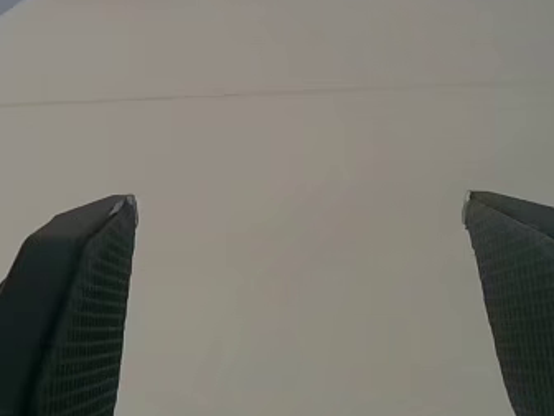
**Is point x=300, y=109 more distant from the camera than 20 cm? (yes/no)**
Yes

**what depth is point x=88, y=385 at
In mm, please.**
74

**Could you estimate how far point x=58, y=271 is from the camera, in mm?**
72

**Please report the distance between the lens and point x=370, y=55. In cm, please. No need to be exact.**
37

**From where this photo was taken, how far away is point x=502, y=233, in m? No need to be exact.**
0.09

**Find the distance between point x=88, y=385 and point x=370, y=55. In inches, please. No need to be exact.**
13

